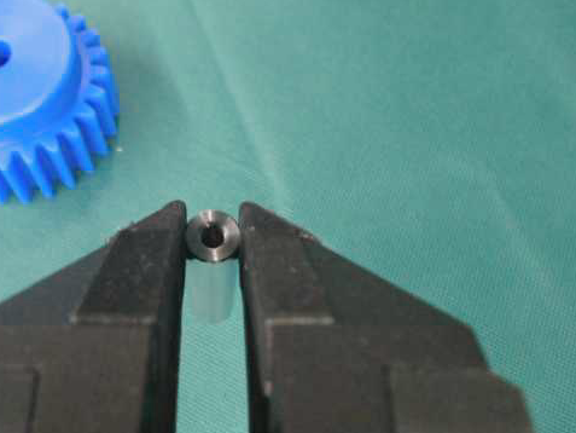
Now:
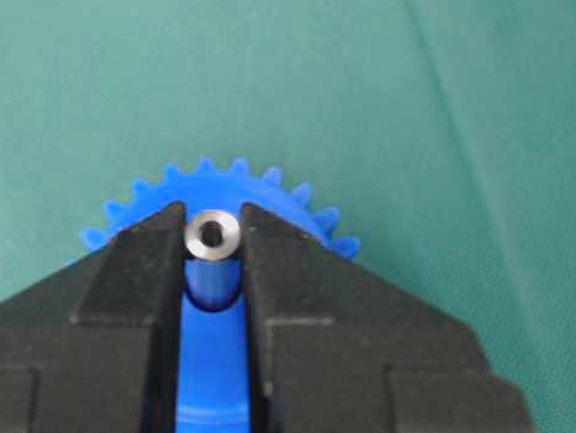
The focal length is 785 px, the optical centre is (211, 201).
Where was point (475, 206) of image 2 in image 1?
[194, 22]
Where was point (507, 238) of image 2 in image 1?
[216, 38]
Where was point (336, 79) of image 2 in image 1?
out of view
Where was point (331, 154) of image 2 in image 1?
[96, 4]
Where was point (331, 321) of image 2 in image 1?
on the gripper
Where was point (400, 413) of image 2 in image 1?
on the gripper
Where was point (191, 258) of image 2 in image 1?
moved
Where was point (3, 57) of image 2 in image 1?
out of view
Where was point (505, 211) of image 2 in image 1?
[214, 22]
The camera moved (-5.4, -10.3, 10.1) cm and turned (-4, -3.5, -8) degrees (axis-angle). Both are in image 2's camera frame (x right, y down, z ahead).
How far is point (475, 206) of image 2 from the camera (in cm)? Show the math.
Same point in image 1: (194, 22)
Lens distortion: small
Without the rotation = (194, 22) rotated by (4, 3.5, 8) degrees = (271, -34)
Shift in y = -34 - 206 = -240 px
Pixels from centre = -34 - 201 = -235 px
Depth = (focal length * move down - pixels from centre * move ahead) / shift = (785 * (-10.3) - (-235) * 10.1) / (-240) = (-8085.5 - (-2373.5)) / (-240) = -5712 / (-240) = 23.8 cm
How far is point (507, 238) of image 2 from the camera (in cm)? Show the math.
Same point in image 1: (216, 38)
Lens distortion: small
Without the rotation = (216, 38) rotated by (4, 3.5, 8) degrees = (291, -15)
Shift in y = -15 - 238 = -253 px
Pixels from centre = -15 - 201 = -216 px
Depth = (focal length * move down - pixels from centre * move ahead) / shift = (785 * (-10.3) - (-216) * 10.1) / (-253) = (-8085.5 - (-2181.6)) / (-253) = -5903.9 / (-253) = 23.3 cm
